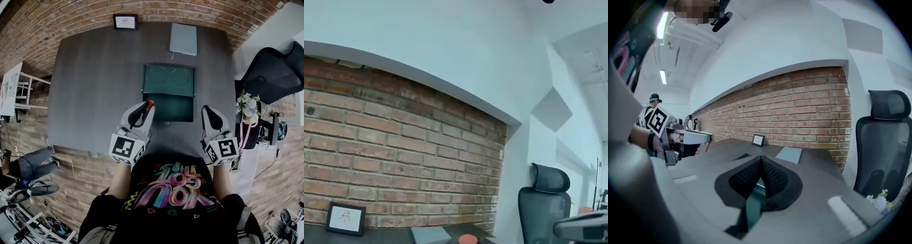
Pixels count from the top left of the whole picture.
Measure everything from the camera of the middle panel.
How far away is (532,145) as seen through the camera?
77.6 cm

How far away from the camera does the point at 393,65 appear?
1.829ft

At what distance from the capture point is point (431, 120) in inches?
27.28

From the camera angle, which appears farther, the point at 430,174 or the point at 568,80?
the point at 568,80

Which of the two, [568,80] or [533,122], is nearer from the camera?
[533,122]

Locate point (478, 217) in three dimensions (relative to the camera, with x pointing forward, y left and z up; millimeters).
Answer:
(675, -131, -551)

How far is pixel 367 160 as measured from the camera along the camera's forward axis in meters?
0.495

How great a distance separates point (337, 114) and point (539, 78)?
1090 mm

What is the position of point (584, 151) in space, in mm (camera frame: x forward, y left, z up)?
(1447, -1739, -272)

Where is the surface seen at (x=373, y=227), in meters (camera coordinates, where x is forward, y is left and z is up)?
(0.413, 0.355, -0.405)

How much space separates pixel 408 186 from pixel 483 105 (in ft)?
1.838

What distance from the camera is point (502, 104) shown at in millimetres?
794

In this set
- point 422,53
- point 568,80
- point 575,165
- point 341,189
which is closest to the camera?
point 341,189

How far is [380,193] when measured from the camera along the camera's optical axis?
478 millimetres

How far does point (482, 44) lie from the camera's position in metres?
0.826

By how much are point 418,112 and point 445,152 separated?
0.771 feet

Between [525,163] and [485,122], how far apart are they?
0.346 m

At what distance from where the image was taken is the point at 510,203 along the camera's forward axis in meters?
0.691

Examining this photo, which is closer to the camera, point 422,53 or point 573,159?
point 422,53

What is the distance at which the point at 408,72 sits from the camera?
1.966ft

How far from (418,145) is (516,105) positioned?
0.640 meters

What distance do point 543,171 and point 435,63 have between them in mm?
754

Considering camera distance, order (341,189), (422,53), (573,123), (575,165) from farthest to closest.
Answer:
(575,165), (573,123), (422,53), (341,189)
